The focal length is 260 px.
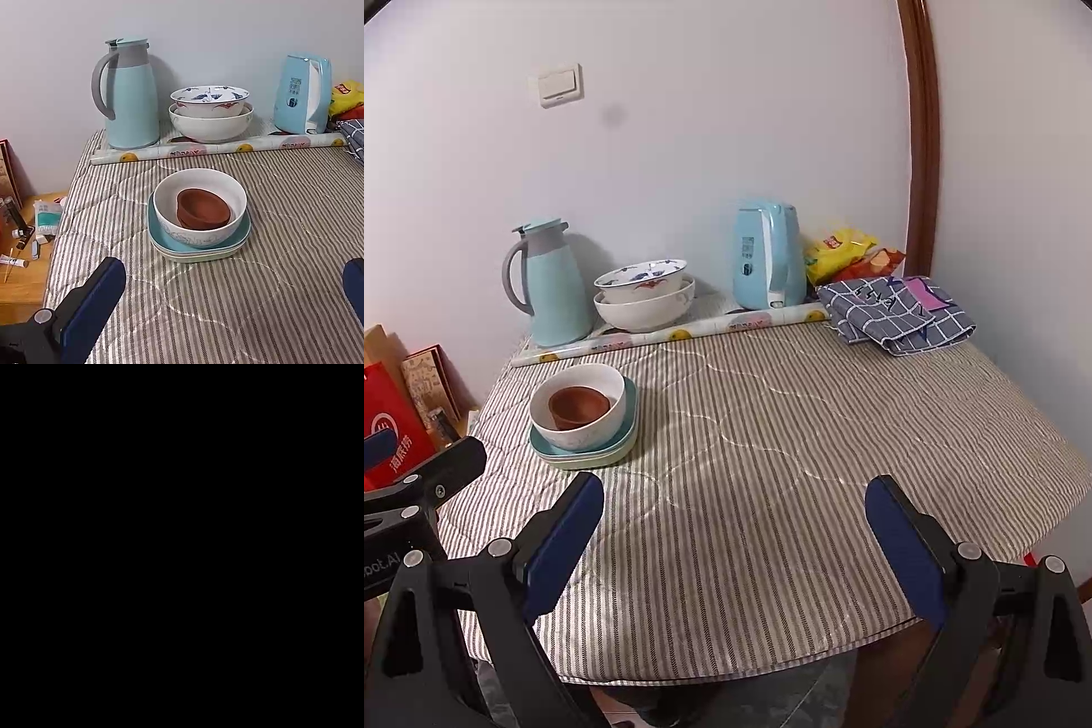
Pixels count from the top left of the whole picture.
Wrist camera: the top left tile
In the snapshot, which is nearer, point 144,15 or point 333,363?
point 333,363

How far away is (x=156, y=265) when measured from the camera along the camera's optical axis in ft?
1.141

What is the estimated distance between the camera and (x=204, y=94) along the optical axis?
2.137 ft

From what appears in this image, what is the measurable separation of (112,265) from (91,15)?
2.067 ft

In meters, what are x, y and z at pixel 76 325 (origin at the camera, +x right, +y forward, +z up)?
(-0.037, 0.073, -0.046)

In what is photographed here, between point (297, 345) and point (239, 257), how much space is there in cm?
14.7

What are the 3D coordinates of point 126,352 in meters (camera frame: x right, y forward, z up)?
(-0.073, 0.250, -0.190)

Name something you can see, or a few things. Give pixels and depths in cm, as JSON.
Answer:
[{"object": "striped table", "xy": [324, 230], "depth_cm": 37.1}, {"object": "light-blue thermos jug", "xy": [129, 95], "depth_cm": 52.2}, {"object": "white bowl", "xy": [180, 233], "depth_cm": 30.7}, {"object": "side table", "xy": [20, 273], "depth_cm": 52.5}, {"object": "electric kettle", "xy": [303, 95], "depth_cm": 54.9}]

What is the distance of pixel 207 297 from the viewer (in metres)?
0.303

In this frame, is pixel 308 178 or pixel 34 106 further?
pixel 34 106

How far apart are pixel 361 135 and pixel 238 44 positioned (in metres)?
0.384

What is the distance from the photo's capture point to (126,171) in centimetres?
52.7

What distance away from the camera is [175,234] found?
0.313m

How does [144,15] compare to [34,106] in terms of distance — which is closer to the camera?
[144,15]

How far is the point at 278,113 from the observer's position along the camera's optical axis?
2.054 ft

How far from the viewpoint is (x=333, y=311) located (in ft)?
0.853

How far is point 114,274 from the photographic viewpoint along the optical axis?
0.342 ft

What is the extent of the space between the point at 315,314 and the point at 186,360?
0.165m
